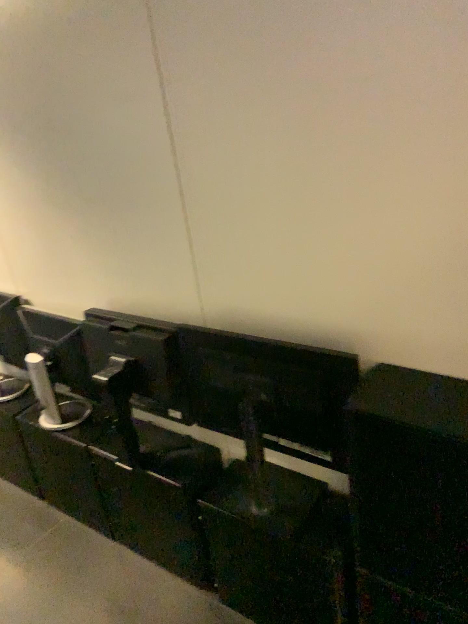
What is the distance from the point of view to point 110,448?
182 cm

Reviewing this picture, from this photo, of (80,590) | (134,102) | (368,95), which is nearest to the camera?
(368,95)

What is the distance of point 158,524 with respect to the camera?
1852 mm

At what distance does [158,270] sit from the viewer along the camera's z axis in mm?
1617

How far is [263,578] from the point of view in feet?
5.05

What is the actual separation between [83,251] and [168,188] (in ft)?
1.70

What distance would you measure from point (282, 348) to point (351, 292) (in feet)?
0.84

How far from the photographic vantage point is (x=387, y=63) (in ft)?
3.26

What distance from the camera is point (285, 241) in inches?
50.9

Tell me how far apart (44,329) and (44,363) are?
131 mm

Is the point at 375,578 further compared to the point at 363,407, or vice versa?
the point at 375,578

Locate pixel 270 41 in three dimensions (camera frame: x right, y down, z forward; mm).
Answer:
(81, -565, 1112)

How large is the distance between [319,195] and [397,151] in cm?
20

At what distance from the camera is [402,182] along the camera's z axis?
106cm

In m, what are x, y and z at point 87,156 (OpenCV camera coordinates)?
(-0.45, -0.46, 1.60)

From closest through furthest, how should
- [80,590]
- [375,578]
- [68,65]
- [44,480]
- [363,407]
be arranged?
[363,407] < [375,578] < [68,65] < [80,590] < [44,480]

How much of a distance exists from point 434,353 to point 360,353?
0.60 ft

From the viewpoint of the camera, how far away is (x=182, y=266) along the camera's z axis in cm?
154

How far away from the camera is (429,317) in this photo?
1.14 meters

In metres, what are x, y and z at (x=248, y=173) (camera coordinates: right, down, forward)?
(0.04, -0.32, 1.28)

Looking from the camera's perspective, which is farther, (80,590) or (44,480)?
(44,480)

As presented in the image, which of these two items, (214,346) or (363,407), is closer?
(363,407)

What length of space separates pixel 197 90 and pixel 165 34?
155mm
